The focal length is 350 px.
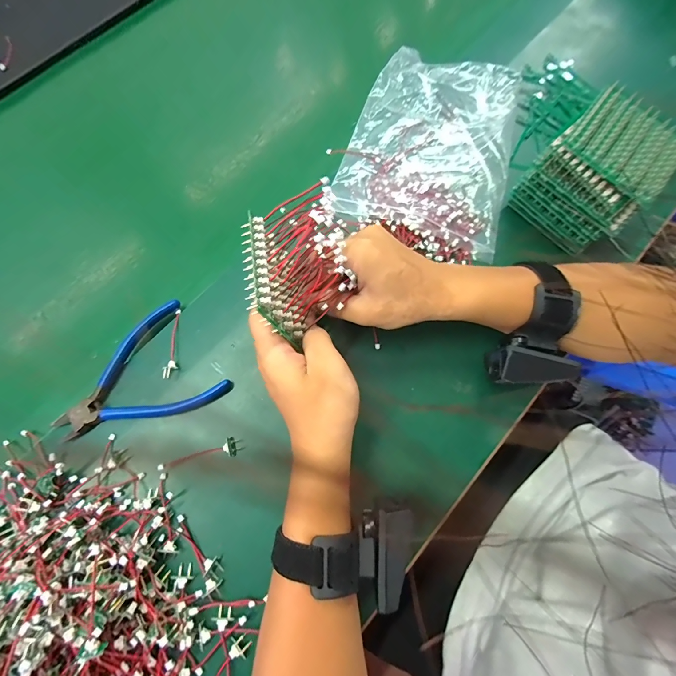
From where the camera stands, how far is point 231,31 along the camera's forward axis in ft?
1.805

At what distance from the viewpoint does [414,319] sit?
270 millimetres

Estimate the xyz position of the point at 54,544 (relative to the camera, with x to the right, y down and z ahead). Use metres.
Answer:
(-0.210, 0.153, 0.257)

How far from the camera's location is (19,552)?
0.789ft

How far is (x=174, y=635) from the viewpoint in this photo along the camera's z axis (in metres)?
0.246

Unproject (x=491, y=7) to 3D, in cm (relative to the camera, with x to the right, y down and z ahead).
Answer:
(46.3, -99.6, 105.0)

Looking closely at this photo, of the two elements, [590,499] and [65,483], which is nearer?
[65,483]

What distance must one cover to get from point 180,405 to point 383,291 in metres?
0.193

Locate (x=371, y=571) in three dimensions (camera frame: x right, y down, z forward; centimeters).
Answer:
(2.3, 15.9, 23.6)

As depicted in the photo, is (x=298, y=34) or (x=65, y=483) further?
(x=298, y=34)

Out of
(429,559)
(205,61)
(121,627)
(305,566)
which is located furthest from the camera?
(205,61)

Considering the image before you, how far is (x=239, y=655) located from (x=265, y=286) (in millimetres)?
266

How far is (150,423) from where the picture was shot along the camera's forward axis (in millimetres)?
298

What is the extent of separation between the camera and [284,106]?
0.632 meters

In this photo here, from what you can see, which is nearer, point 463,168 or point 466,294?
point 466,294

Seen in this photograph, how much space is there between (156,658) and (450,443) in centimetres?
26.4

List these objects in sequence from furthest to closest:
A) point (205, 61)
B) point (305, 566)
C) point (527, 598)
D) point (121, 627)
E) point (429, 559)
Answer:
point (205, 61) → point (429, 559) → point (527, 598) → point (121, 627) → point (305, 566)

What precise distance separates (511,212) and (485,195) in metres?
0.033

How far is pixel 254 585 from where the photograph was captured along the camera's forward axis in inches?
10.59

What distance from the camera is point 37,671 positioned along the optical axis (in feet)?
0.671

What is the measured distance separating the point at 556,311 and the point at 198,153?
2.168 ft

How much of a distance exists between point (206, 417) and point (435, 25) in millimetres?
1382

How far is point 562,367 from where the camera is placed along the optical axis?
283mm
